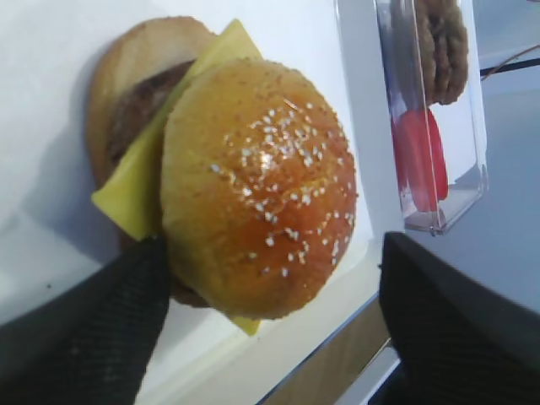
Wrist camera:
What's the remaining forward stroke to the brown patty seen at <145, 99>, in meters? A rough figure will do. Answer in a sentence.
Projected onto the approach axis, the distance from the fingertips to the brown patty seen at <145, 99> comes to 0.03 m.
Please tell me if, in the camera image, the end effector must shift up or down to be aimed at the cheese slice seen at <128, 198>. Answer in a sentence.
In the wrist camera frame, the gripper points at the cheese slice seen at <128, 198> by going up.
I need to line up with the cheese slice seen at <128, 198>. How far sideways, in meters? A rough figure will do. Answer in a sentence.
The lateral shift required before the jaws line up with the cheese slice seen at <128, 198> is 0.04 m to the left.
Sideways adjustment for the brown patty seen at <145, 99>, in meters? A rough figure will do. Answer in a sentence.
The sideways correction needed to align the end effector with the brown patty seen at <145, 99> is 0.04 m to the left.
Does pointing the jaws straight at the brown patty seen at <145, 99> require an upward or a downward shift in the gripper camera image? Answer in a sentence.
In this camera frame, the fingers aim at the brown patty seen at <145, 99> once they move up.
